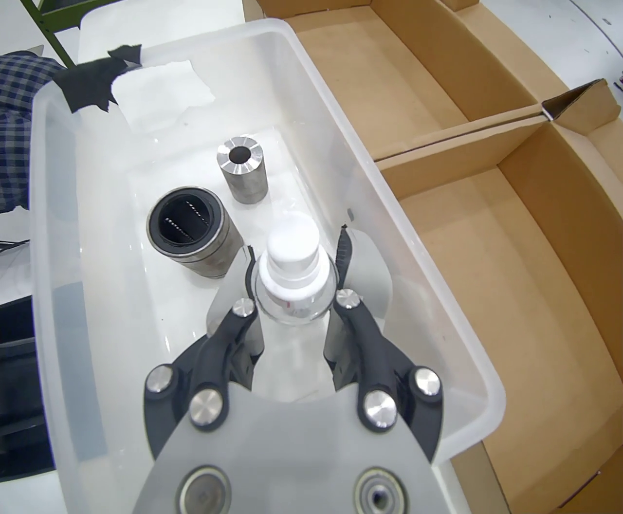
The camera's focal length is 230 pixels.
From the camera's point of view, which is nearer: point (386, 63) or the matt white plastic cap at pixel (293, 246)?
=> The matt white plastic cap at pixel (293, 246).
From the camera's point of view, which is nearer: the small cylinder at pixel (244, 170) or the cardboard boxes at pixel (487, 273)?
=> The small cylinder.
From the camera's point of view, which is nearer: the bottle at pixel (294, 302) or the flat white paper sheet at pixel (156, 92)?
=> The bottle.
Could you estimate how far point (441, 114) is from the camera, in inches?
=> 10.8 inches.
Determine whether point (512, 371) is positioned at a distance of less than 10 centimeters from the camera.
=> No.
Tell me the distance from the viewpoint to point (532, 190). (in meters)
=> 0.228 meters.
